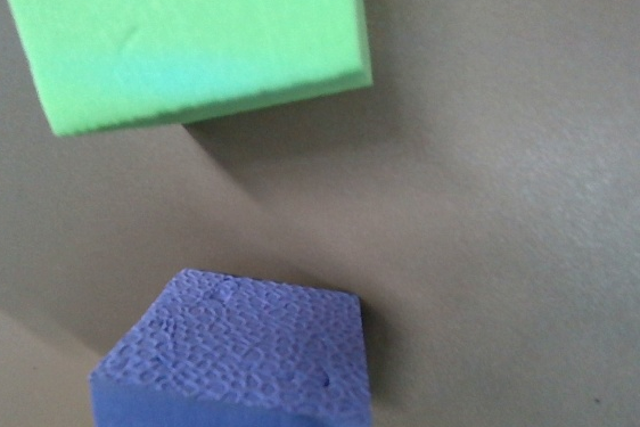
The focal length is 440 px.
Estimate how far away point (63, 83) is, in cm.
7.8
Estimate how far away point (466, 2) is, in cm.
11.3
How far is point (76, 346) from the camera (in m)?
0.178
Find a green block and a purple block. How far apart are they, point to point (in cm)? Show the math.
Green block: at (128, 48), depth ≈ 7.4 cm
Purple block: at (231, 397), depth ≈ 8.9 cm
Offset in the image plane ≈ 6.6 cm
Depth offset = 8.9 − 7.4 = 1.5 cm
Straight-line distance = √(offset in the image plane² + depth offset²) = √(6.6² + 1.5²) = 6.8 cm
